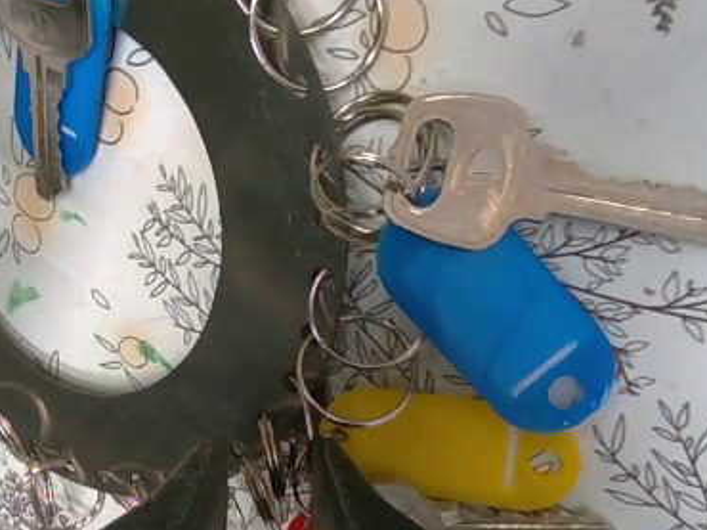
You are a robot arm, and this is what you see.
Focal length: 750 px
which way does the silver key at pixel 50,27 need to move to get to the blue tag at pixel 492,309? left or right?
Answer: Right
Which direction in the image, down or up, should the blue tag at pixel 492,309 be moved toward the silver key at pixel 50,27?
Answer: Up
